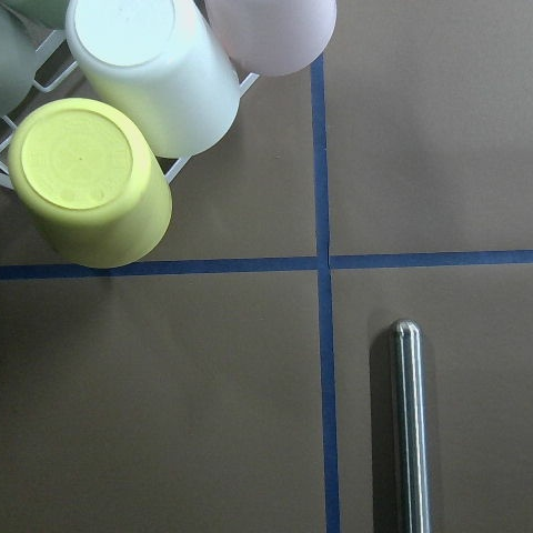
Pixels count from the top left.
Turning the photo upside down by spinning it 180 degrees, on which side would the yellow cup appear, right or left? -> right
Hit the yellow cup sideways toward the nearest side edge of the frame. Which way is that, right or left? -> left
